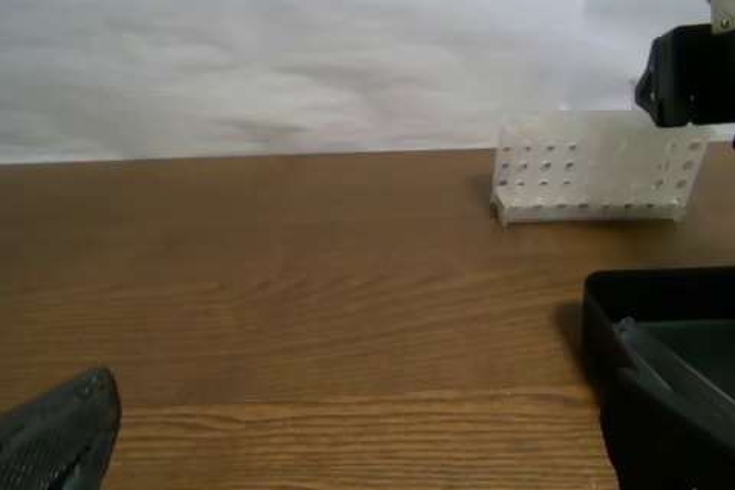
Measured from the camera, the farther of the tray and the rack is the rack.
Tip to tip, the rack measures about 18.7 cm.
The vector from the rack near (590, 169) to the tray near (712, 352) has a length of 18.6 cm.
